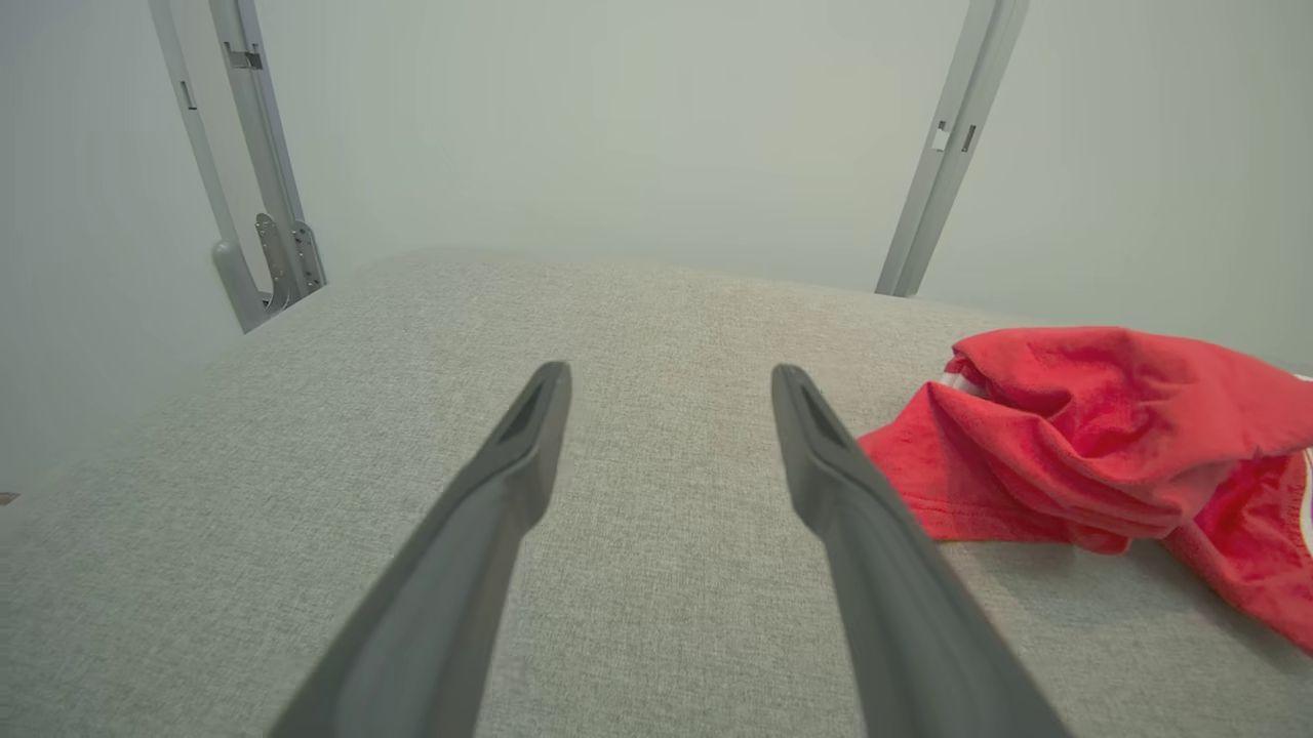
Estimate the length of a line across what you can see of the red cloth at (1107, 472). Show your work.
True size ≈ 9.4 cm
Endpoints: (1085, 547), (1150, 336)
Apparent size = √((1150 − 1085)² + (547 − 336)²) = 221 px
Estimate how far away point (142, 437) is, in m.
0.257
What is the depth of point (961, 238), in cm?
74.3
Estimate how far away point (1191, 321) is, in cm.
75.7
